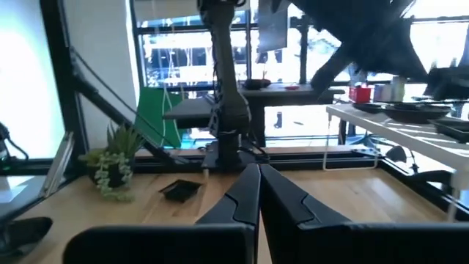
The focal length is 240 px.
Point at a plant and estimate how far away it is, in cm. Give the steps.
Position in the image: (110, 160)
Edges: (102, 195), (115, 128)
Size in the image = √((115 - 102)² + (195 - 128)²) = 68 px
Real size ≈ 14.3 cm
Distance from the camera = focal length · real size / size in the image = 240 · 14.3 / 68 = 50.5 cm
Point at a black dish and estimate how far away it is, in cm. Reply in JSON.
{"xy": [426, 113], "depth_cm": 34.0}
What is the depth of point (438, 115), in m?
0.333
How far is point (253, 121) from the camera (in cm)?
103.6
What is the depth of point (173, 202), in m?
0.444
